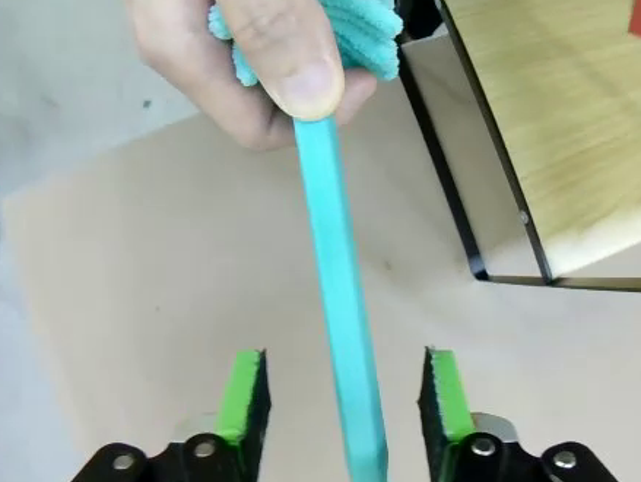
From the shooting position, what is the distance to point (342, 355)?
0.437 feet

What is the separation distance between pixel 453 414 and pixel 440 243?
31.3cm

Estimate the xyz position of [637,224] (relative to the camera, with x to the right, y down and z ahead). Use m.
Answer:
(0.173, -0.008, 0.255)

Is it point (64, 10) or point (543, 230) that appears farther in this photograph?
point (64, 10)

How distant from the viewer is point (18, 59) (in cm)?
141.1

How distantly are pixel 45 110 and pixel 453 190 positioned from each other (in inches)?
54.41

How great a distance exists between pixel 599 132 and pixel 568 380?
0.24m

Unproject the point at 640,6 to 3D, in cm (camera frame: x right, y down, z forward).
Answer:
(19.5, -14.3, 26.0)

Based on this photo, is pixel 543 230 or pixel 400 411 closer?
pixel 543 230

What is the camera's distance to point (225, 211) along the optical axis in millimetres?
429

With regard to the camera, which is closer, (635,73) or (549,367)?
(635,73)

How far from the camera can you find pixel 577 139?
25.9cm

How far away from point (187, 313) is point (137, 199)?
0.10 meters

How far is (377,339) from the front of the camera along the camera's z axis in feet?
1.37

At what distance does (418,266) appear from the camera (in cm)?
41.9

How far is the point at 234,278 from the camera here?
0.42 metres

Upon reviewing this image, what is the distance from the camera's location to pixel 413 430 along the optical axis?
41.2 cm

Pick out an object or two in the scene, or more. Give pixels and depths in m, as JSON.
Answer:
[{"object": "teal duster", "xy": [338, 247], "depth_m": 0.134}]
